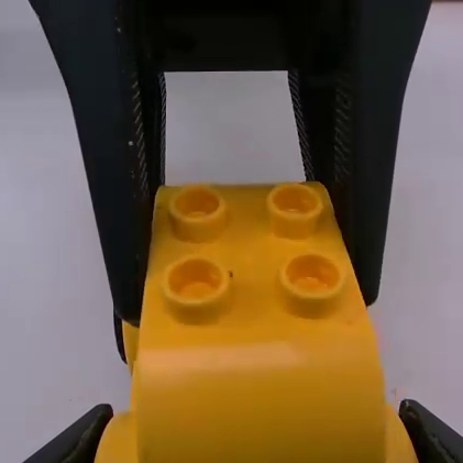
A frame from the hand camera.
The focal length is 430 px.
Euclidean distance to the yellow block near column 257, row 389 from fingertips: 4 cm
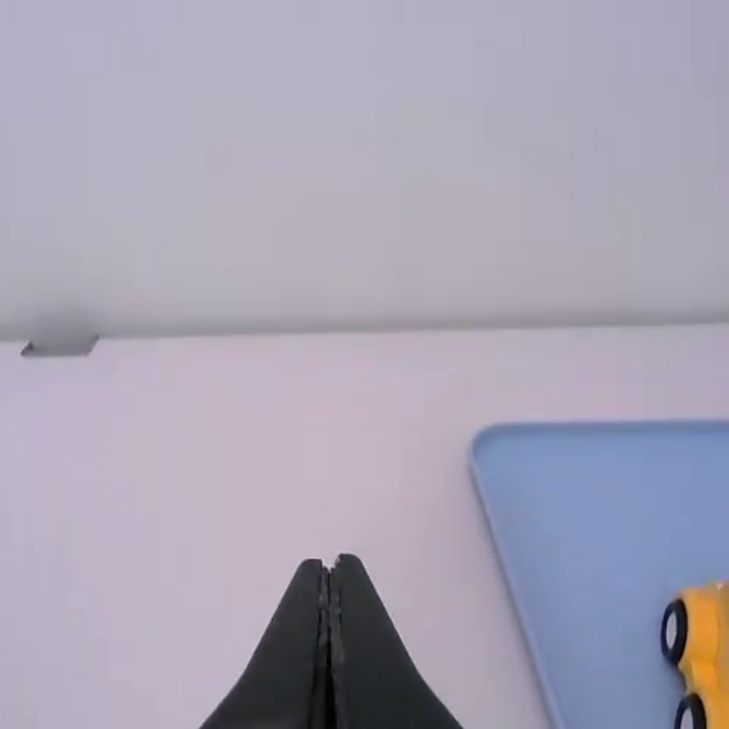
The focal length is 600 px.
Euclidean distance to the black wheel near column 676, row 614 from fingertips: 26 cm
